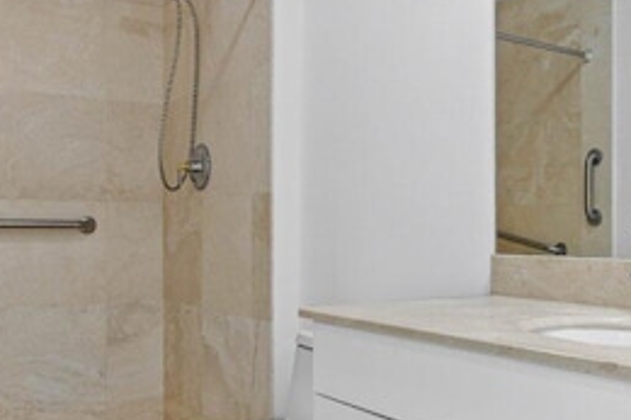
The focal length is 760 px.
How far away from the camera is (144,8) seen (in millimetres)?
3281

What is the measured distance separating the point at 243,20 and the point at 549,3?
3.99 ft

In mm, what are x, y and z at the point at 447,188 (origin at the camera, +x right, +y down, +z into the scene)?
(340, -53, 1937)

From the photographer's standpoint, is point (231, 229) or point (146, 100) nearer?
point (231, 229)

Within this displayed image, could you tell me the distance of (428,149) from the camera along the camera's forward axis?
1.99m

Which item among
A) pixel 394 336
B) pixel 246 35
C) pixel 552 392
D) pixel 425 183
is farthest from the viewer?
pixel 246 35

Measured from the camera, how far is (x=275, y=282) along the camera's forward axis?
2.46 meters

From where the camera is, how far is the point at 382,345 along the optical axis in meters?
1.31

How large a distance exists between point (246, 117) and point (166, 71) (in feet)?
2.73

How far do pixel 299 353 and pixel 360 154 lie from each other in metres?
0.61

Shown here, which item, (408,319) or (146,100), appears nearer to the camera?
(408,319)

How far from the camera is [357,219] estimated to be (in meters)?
2.24

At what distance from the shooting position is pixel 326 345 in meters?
1.48

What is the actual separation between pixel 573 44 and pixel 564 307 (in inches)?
23.5

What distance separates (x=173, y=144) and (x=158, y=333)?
81 cm

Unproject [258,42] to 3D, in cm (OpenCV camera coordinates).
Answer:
(-19, -56, 259)

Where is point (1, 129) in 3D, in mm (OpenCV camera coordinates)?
(-1209, -302, 2964)

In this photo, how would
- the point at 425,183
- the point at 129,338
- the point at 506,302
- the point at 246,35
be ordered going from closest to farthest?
the point at 506,302 → the point at 425,183 → the point at 246,35 → the point at 129,338

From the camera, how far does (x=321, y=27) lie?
242 cm

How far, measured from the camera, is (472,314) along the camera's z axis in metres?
1.44

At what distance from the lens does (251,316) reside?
2563 mm

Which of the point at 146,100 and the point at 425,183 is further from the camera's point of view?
the point at 146,100

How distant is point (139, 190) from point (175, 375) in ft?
2.60
